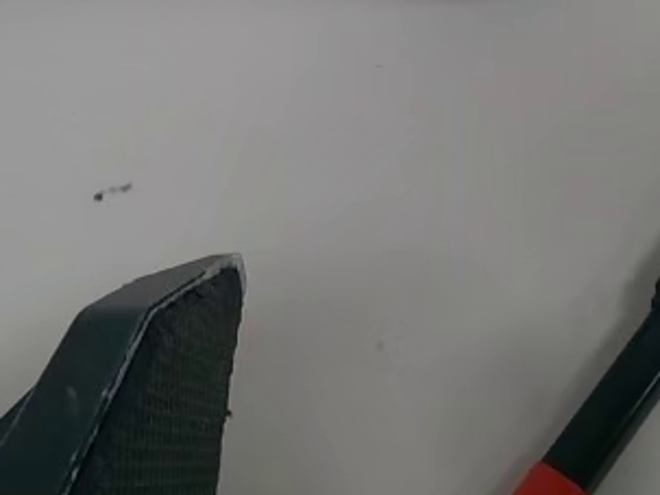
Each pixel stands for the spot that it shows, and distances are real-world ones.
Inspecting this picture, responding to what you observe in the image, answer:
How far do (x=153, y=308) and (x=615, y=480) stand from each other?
0.088m

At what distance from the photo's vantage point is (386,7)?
0.734ft

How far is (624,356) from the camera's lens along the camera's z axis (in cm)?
14.4

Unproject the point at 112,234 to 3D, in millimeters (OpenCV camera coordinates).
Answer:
(-47, -3, 196)

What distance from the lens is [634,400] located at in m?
0.139

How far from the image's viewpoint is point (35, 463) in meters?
0.065

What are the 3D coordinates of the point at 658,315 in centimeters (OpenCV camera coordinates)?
(5.8, 1.2, 14.7)

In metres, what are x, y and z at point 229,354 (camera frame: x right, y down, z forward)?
(-0.011, 0.012, 0.100)

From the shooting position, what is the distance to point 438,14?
218 mm

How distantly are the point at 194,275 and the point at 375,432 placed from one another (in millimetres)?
68

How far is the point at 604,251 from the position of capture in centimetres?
16.2

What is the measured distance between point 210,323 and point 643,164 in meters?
0.112

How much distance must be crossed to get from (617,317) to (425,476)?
0.148 feet

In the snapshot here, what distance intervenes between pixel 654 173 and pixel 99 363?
0.430ft

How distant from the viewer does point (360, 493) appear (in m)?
0.144

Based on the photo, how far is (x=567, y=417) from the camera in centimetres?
14.4

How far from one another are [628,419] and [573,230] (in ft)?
0.141

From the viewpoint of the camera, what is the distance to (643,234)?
16.2cm
